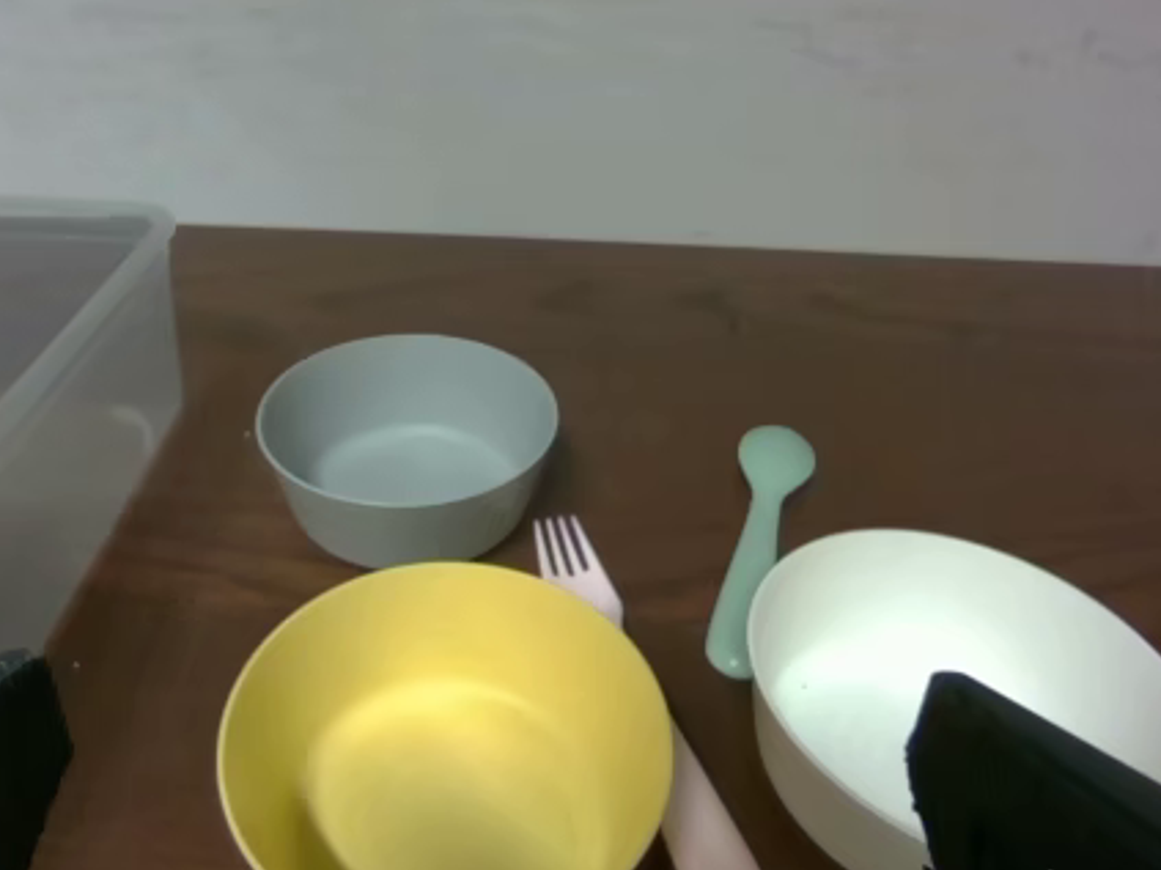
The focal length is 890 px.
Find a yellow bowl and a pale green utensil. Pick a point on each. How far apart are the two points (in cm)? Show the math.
Yellow bowl: at (443, 756), depth ≈ 27.2 cm
Pale green utensil: at (778, 459), depth ≈ 38.6 cm
Difference across the image ≈ 16.5 cm
Depth difference = 38.6 - 27.2 = 11.4 cm
Distance = √(difference across the image² + depth difference²) = √(16.5² + 11.4²) = 20.1 cm
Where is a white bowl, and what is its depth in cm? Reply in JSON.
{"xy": [887, 607], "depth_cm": 29.7}
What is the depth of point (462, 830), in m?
0.254
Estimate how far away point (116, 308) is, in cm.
31.2
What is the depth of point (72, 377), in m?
0.284
